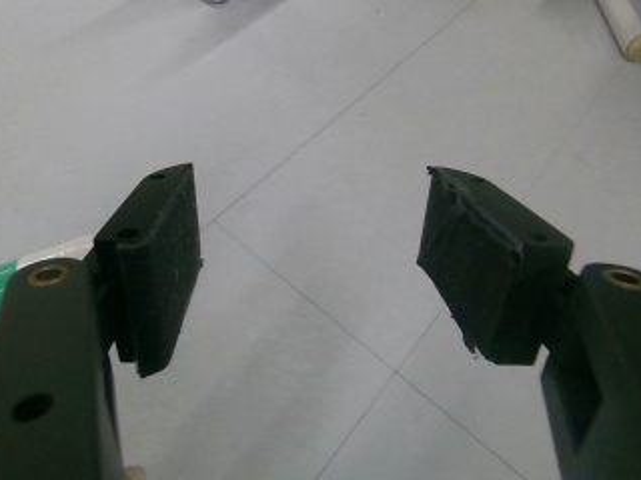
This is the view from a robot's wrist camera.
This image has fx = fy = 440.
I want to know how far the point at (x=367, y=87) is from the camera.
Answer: 9.0 inches.
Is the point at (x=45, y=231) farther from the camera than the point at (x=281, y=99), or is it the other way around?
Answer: The point at (x=281, y=99).
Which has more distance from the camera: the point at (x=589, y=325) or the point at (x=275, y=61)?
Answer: The point at (x=275, y=61).
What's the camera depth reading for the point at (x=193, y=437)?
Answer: 5.4 inches.
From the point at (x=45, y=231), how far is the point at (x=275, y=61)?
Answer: 5.7 inches.
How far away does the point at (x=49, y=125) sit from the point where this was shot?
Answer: 7.7 inches.
